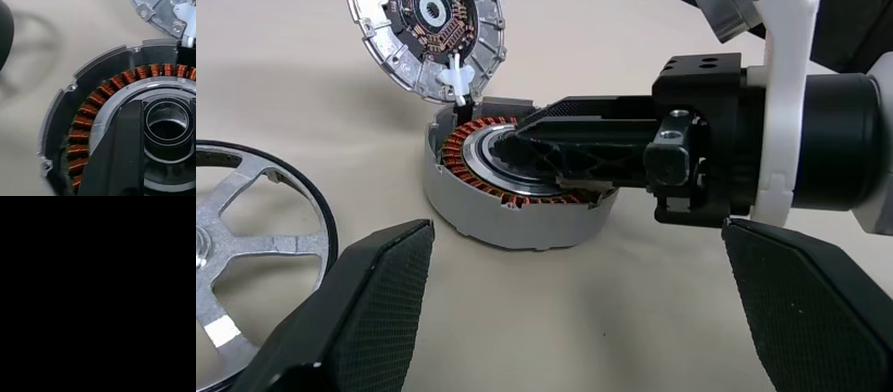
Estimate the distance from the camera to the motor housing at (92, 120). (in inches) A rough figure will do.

4 in

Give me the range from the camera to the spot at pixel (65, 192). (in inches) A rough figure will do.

4 in

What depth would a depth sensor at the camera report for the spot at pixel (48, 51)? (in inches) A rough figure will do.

7 in

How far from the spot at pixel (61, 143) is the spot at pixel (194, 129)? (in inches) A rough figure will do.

2 in

